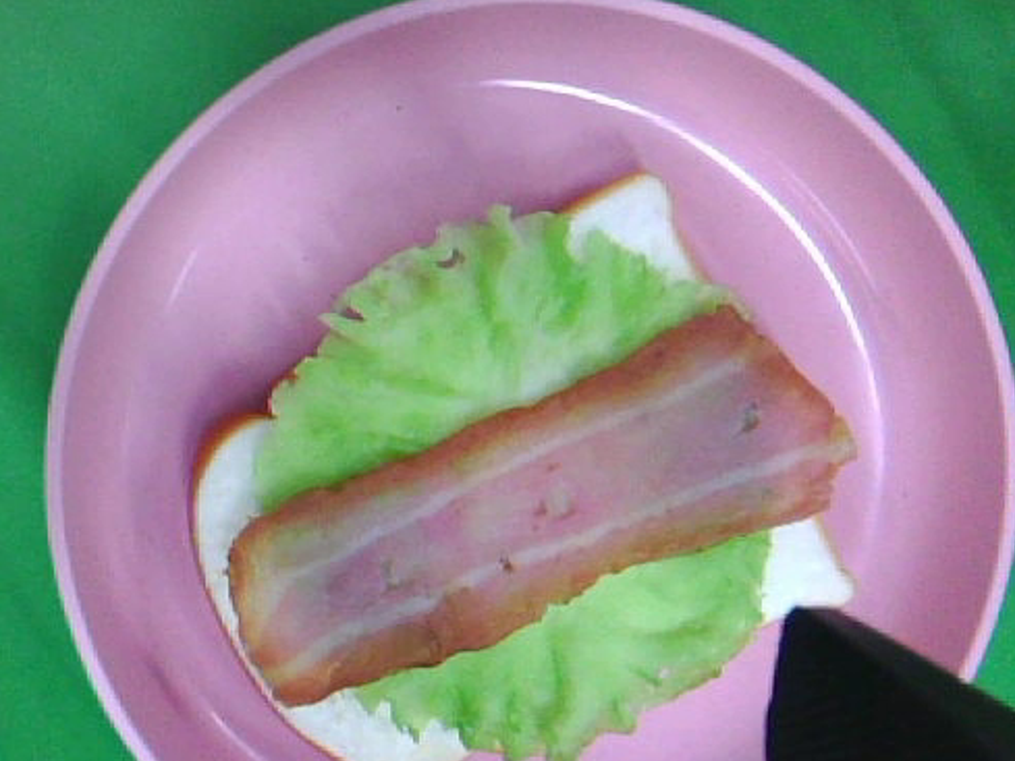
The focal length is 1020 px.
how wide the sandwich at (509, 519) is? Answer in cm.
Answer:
13.2 cm
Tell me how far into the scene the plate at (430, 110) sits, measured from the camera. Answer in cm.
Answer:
23.0 cm
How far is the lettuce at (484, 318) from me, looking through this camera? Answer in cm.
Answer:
22.2 cm
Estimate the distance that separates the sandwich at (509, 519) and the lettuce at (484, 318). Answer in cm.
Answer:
4.4 cm
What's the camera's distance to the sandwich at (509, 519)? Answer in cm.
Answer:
22.2 cm
